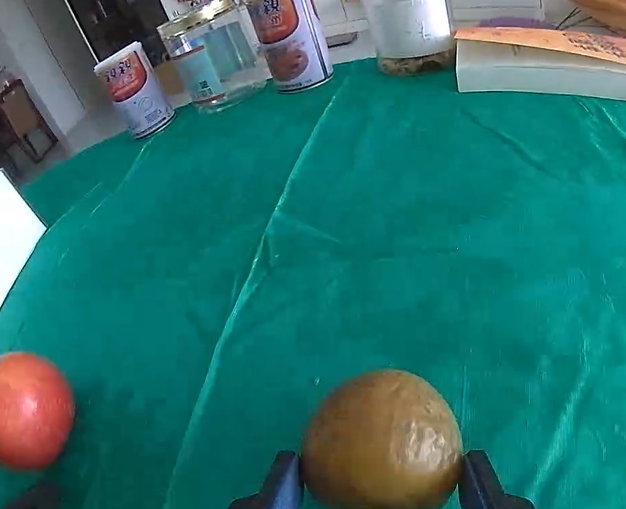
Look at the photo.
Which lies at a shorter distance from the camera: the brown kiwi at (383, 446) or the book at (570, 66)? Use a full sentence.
Comparing the brown kiwi at (383, 446) and the book at (570, 66), the smaller distance from the camera belongs to the brown kiwi.

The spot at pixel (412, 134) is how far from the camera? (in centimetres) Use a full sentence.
The spot at pixel (412, 134) lies at roughly 31.8 centimetres from the camera.

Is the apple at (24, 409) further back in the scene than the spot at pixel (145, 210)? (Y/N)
N

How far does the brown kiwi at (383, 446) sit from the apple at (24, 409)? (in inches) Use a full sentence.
Going straight from the apple at (24, 409) to the brown kiwi at (383, 446) covers 7.5 inches.

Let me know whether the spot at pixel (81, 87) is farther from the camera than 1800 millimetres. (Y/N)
Y

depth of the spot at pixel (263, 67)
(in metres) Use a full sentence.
The spot at pixel (263, 67) lies at roughly 0.470 metres from the camera.

